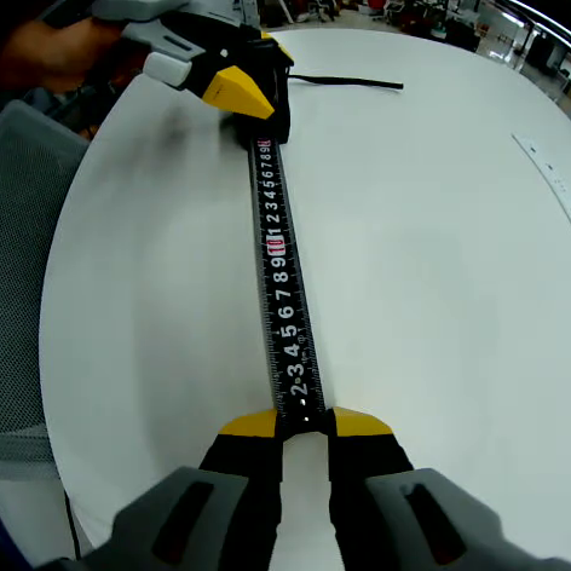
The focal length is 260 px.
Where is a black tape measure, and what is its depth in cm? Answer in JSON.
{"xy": [298, 394], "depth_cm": 11.0}
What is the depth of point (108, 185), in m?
0.18
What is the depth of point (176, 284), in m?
0.15
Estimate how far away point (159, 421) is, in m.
0.12
